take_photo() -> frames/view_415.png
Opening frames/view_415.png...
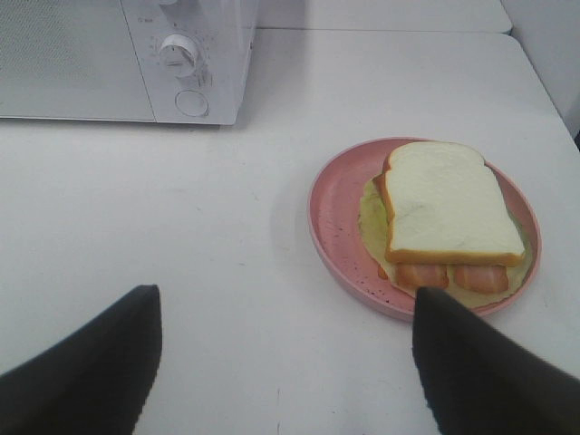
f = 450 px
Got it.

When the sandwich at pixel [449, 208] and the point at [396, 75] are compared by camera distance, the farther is the point at [396, 75].
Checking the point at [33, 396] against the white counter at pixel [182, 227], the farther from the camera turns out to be the white counter at pixel [182, 227].
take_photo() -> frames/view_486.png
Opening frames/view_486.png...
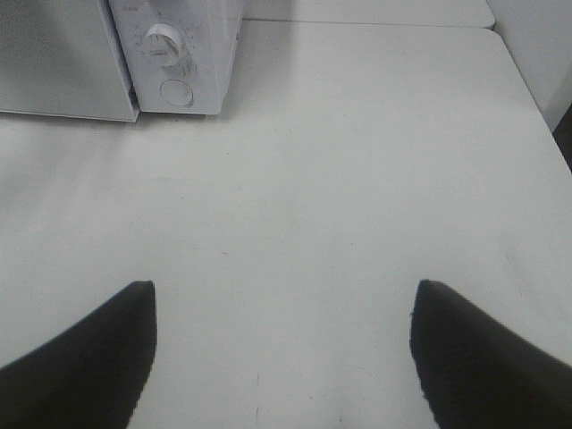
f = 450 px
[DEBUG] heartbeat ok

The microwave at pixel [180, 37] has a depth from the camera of 44 centimeters.
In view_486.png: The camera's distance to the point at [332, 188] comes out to 47 centimeters.
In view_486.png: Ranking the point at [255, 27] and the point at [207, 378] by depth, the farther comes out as the point at [255, 27].
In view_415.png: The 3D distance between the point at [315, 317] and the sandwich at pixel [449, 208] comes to 15 centimeters.
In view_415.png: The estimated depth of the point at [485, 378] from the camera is 8 centimeters.
